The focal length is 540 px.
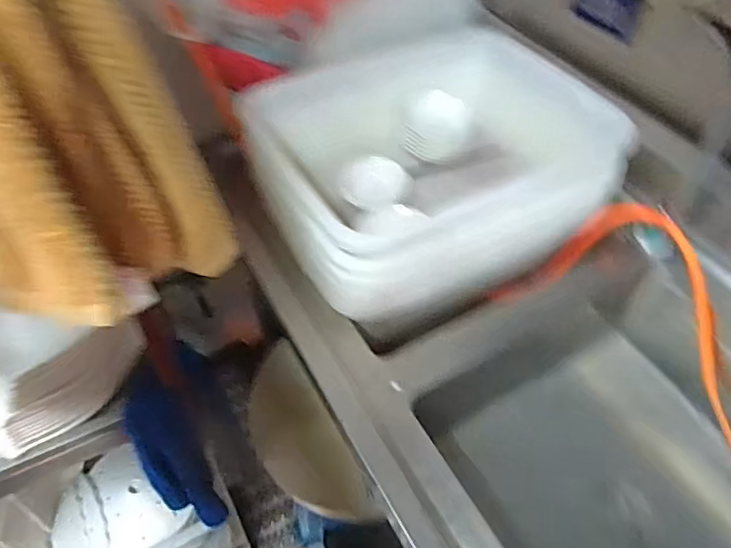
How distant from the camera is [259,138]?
807mm

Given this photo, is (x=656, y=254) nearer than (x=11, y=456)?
No

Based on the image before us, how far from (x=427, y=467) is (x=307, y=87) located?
0.676 m

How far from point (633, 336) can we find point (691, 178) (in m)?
0.264

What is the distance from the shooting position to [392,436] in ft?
2.206

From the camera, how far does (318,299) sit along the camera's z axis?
801mm

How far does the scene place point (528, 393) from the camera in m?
0.918

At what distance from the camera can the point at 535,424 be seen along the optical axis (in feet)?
2.935

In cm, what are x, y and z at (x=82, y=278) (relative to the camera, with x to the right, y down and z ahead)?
(-19.5, 0.3, 37.3)

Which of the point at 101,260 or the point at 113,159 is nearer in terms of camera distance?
the point at 101,260

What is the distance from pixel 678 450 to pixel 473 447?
0.318 meters

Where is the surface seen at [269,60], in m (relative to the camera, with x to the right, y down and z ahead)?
(-0.166, -0.370, 0.931)

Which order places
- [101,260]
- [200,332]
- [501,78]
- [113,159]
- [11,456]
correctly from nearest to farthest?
[101,260]
[113,159]
[11,456]
[501,78]
[200,332]

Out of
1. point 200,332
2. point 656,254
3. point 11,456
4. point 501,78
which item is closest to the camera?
point 11,456

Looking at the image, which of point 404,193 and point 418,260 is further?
point 404,193

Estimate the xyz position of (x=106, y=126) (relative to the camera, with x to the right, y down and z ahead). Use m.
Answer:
(-0.198, -0.112, 0.411)

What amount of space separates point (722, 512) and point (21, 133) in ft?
3.237

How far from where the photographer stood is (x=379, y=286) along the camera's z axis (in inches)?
30.51

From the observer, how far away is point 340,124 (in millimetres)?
1010

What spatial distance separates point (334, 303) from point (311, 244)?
9.4 cm

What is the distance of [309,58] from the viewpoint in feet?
3.153

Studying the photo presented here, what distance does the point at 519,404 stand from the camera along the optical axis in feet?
2.999

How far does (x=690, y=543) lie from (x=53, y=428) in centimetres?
87.3
